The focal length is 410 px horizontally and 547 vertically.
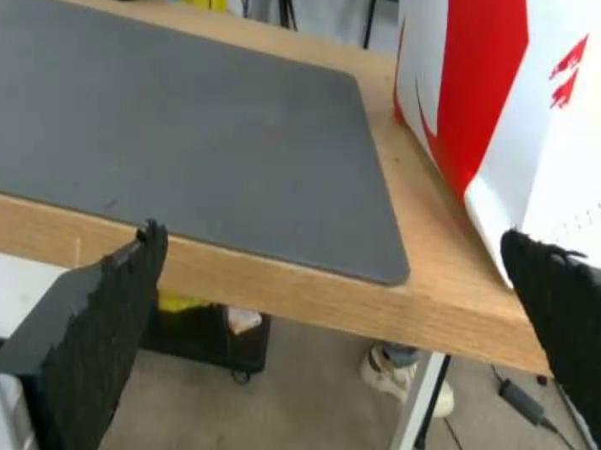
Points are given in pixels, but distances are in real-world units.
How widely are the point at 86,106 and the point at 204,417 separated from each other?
917 mm

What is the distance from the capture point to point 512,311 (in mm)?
189

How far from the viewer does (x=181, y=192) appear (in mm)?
221

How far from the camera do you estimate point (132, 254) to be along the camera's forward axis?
10.5cm

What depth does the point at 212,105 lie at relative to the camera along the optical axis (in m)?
0.341

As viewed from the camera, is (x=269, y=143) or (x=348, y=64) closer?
(x=269, y=143)

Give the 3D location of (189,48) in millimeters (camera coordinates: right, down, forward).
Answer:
(-129, -154, 477)

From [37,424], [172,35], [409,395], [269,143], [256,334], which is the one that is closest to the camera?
[37,424]

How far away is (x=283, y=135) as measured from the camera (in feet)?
1.038

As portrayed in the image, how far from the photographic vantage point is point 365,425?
45.94 inches

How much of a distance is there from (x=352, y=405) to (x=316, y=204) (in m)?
1.064

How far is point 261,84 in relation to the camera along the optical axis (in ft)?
1.384

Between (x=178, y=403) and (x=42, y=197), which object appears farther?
(x=178, y=403)

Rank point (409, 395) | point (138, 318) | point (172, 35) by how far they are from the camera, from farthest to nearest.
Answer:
point (409, 395)
point (172, 35)
point (138, 318)

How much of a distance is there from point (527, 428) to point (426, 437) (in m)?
0.373

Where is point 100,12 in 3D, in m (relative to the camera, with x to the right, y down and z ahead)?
(-0.260, -0.207, 0.532)

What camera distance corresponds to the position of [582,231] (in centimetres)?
18.9

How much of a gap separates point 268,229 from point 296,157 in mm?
90

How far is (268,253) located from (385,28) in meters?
2.818

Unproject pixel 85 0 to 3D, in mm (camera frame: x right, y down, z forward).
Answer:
(-306, -240, 584)

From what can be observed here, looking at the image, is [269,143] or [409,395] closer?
[269,143]

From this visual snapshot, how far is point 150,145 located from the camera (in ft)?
0.853

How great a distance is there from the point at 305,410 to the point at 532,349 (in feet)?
3.415
